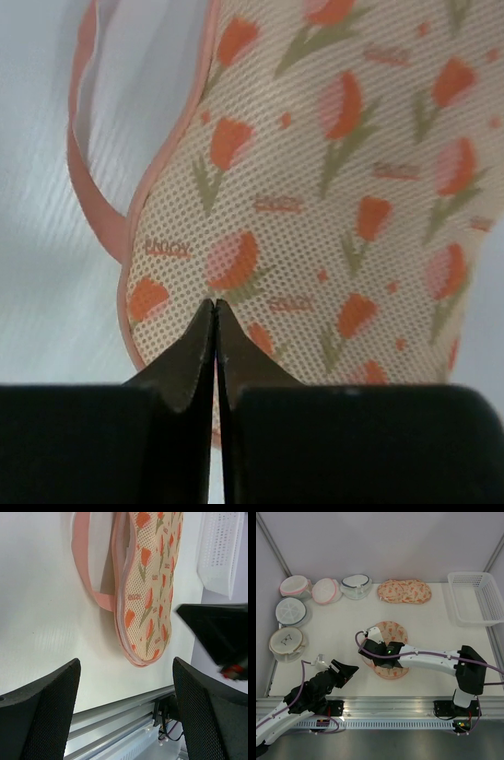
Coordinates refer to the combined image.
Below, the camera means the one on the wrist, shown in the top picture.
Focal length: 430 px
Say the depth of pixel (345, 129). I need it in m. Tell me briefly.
From the viewpoint of this photo, pixel (345, 129) is 0.190 metres away.
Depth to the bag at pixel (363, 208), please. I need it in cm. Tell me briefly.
The bag at pixel (363, 208) has a depth from the camera of 20.1 centimetres.
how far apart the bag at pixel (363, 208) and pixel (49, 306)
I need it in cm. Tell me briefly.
The estimated distance from pixel (49, 306) to the bag at pixel (363, 208) is 17.5 centimetres.
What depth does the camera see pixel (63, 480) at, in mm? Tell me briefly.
The range from the camera to pixel (63, 480) is 29 millimetres.
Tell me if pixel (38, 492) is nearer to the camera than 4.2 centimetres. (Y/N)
Y
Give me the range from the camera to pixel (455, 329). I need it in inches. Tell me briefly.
From the lens, pixel (455, 329) is about 9.0 inches away.
